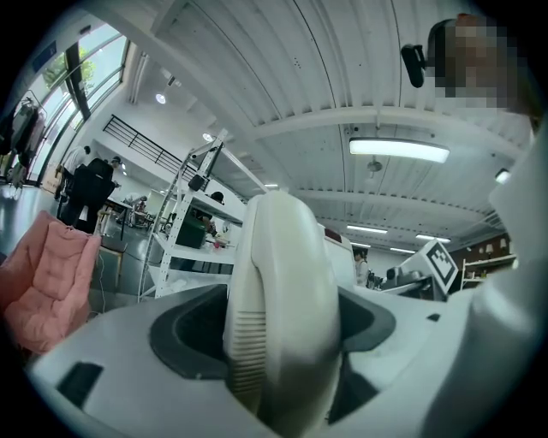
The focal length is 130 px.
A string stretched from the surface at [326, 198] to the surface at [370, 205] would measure 1.18 m.
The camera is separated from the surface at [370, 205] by 2.80 m.
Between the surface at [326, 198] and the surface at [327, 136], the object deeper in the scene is the surface at [326, 198].
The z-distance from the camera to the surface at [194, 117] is 4.68 m.
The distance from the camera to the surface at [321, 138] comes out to 1.62 m.
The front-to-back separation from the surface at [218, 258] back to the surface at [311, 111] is 0.27 m.
